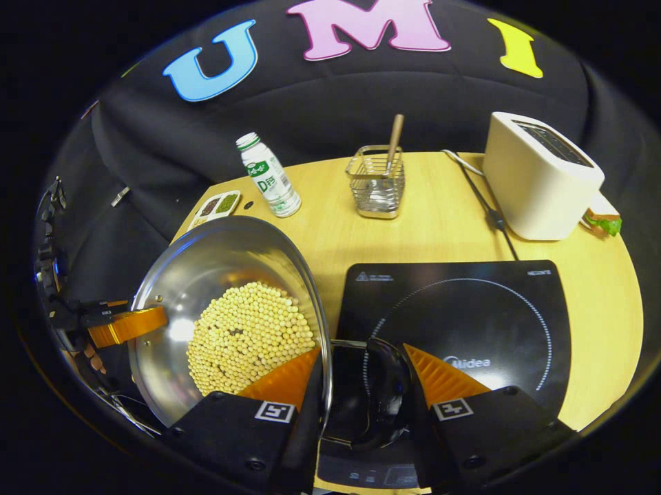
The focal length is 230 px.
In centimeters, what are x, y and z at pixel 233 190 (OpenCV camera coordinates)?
(-29.5, -19.0, 59.9)

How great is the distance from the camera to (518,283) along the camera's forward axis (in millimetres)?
185

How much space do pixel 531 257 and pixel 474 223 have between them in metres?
0.118

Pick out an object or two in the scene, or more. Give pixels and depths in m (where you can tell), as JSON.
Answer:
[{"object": "divided dish", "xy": [216, 206], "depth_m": 0.575}, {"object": "bottle", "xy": [268, 177], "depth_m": 0.377}, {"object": "white toaster", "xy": [538, 179], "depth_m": 0.172}, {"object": "black induction cooktop", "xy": [463, 323], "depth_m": 0.185}, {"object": "round wooden table", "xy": [442, 227], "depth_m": 0.330}, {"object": "wire basket", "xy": [374, 182]}]

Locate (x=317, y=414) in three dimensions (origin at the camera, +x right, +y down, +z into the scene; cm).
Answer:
(-0.8, 7.5, 6.5)

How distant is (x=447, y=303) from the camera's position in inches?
8.07

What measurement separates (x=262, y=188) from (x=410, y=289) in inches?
12.96

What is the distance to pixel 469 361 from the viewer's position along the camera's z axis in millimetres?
157

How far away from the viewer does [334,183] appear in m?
0.493

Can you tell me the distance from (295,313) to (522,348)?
0.776ft

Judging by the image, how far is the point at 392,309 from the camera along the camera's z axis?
0.731ft

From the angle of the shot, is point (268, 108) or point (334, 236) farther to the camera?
point (268, 108)

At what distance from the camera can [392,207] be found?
0.353 metres

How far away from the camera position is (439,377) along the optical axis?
0.082 m

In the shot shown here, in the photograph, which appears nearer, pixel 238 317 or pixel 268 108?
pixel 238 317

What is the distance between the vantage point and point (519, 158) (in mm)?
204

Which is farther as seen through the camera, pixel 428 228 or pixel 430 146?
pixel 430 146

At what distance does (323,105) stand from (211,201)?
18.33 inches
